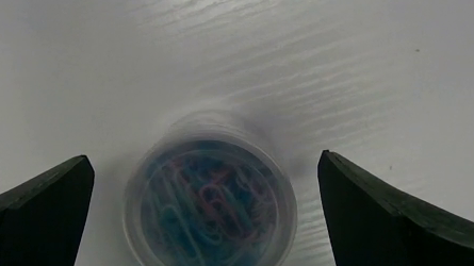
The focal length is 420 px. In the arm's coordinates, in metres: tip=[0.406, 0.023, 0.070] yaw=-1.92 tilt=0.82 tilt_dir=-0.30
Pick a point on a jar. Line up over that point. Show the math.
Jar: pixel (210, 218)
Where the gripper would land: (204, 163)
Gap right in the picture ≈ 0.002 m
Gap up in the picture ≈ -0.018 m
Picture right, in the arm's axes = (cos(yaw), sin(yaw)) = (cos(-1.92), sin(-1.92)) = (-0.342, -0.940)
Picture up, in the arm's axes = (-sin(yaw), cos(yaw)) = (0.940, -0.342)
Move = gap right * picture right + gap up * picture up = 0.002 * (-0.342, -0.940) + (-0.018) * (0.940, -0.342) = (-0.018, 0.004) m
New position = tip + move = (0.406, 0.023) + (-0.018, 0.004) = (0.388, 0.027) m
Distance to move = sqrt((-0.018)^2 + 0.004^2) = 0.018 m
Lined up already (within 0.02 m)? 0.018 < 0.02, so yes
